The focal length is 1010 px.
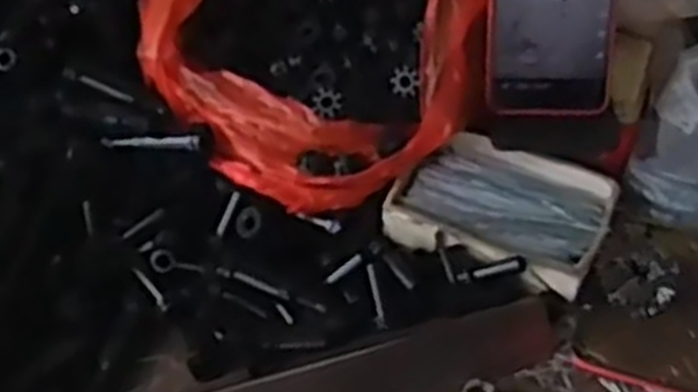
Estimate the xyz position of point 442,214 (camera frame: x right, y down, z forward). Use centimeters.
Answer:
(5.7, 1.1, 61.4)

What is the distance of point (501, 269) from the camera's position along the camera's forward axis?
57.4 centimetres

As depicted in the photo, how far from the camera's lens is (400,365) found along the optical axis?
0.557 m

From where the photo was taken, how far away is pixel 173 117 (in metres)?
0.635

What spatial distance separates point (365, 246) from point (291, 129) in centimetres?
8.3

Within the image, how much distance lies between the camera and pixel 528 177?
633mm

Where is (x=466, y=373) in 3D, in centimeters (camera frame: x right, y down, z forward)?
(6.6, 10.0, 56.3)

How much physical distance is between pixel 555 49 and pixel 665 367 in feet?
0.657

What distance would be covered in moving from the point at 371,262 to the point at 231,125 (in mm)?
121

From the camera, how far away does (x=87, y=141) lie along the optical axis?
0.626 m

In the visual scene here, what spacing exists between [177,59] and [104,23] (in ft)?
0.184

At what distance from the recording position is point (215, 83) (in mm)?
615

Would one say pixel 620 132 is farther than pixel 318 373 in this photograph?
Yes

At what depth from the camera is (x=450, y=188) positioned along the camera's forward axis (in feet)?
2.065

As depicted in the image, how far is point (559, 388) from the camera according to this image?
560mm

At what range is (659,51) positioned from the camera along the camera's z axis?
0.692m

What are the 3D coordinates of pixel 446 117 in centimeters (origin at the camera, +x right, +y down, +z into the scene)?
(5.8, -4.7, 59.7)

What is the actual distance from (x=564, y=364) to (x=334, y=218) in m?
0.159

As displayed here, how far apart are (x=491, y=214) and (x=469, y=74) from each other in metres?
0.089

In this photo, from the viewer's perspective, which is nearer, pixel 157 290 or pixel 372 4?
pixel 157 290

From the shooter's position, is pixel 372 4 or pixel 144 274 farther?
pixel 372 4
